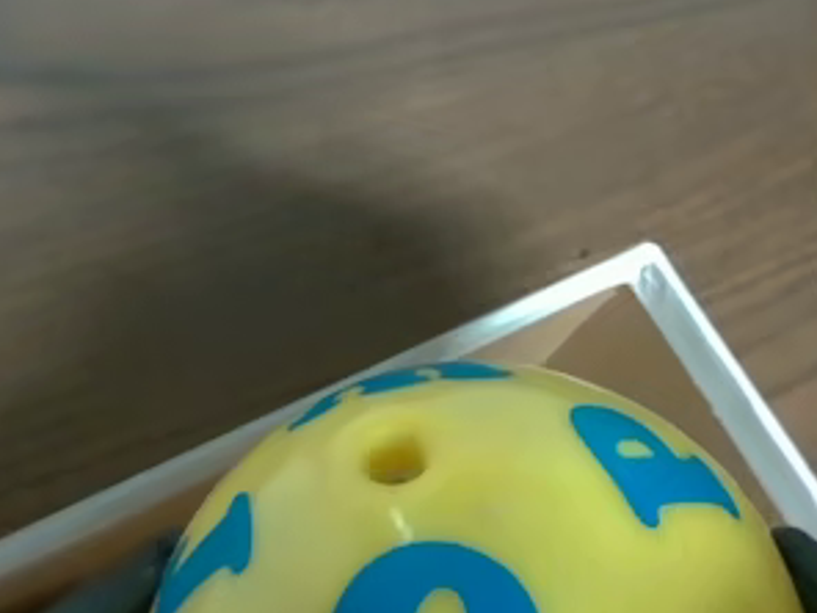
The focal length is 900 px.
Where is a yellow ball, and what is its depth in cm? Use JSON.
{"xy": [473, 595], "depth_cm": 6.7}
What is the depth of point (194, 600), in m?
0.074
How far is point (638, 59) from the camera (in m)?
0.340
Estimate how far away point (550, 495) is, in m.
0.073
